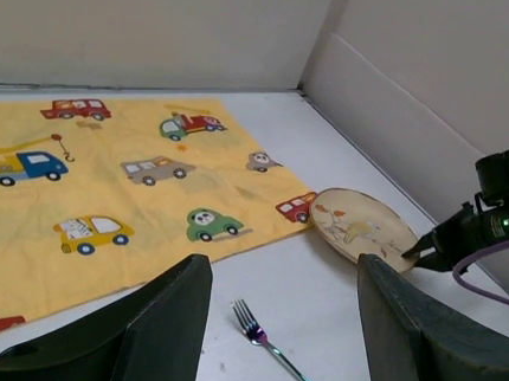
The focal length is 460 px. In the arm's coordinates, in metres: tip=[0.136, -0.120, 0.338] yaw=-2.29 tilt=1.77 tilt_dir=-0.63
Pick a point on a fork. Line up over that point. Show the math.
Fork: at (255, 334)
Going straight down, the gripper lands: below the picture
Offset right in the picture ~ 0.090 m
Offset up in the picture ~ 0.226 m
Picture right, in the arm's axes = (cos(yaw), sin(yaw)) = (cos(-2.29), sin(-2.29)) = (-0.659, -0.752)
Picture up, in the arm's axes = (-sin(yaw), cos(yaw)) = (0.752, -0.659)
Move = offset right * picture right + offset up * picture up = 0.090 * (-0.659, -0.752) + 0.226 * (0.752, -0.659) = (0.111, -0.217) m
New position = tip + move = (0.136, -0.120) + (0.111, -0.217) = (0.247, -0.337) m
Distance to move = sqrt(0.111**2 + (-0.217)**2) = 0.244 m
Already lined up (within 0.02 m)? 0.244 >= 0.02, so no
